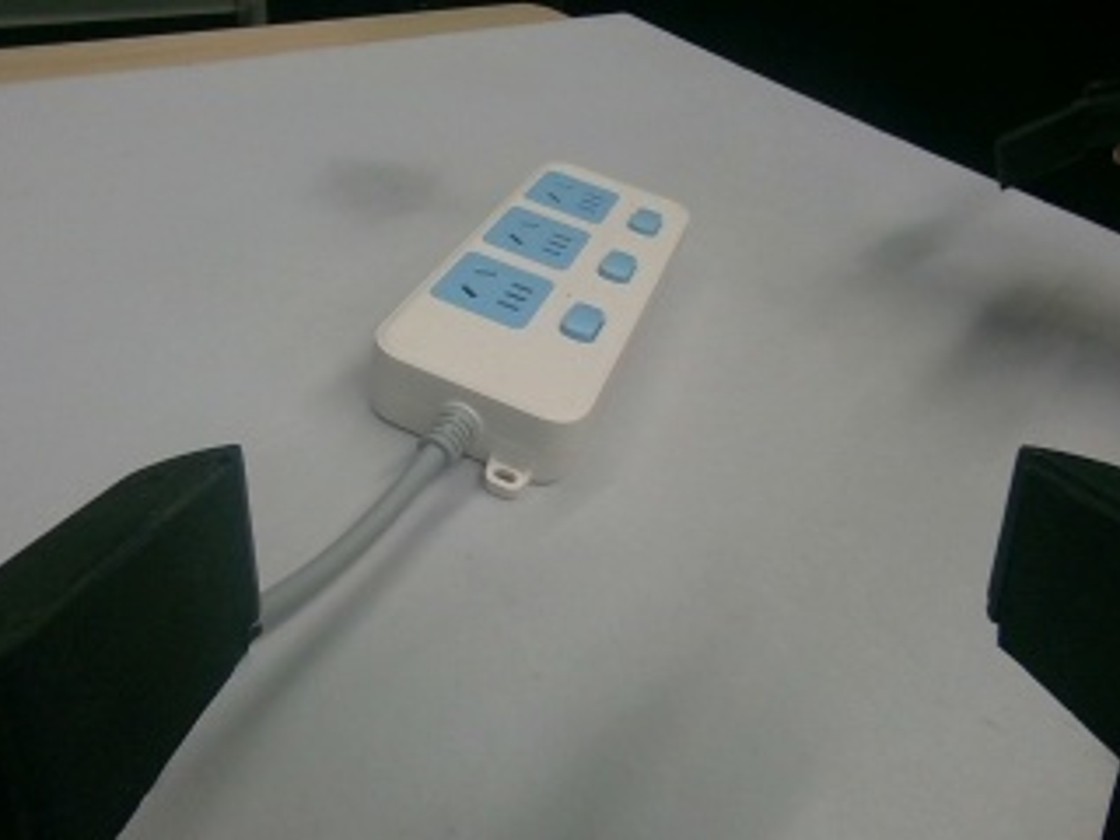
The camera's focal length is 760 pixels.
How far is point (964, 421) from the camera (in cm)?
31.2
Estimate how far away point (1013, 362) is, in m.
0.357
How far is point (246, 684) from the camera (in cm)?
17.5
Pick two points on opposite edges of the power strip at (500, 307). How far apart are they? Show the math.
Real span ≈ 7.1 cm
Edge pixels: (432, 274), (615, 363)
Apparent span = √((615 - 432)² + (363 - 274)²) = 203 px
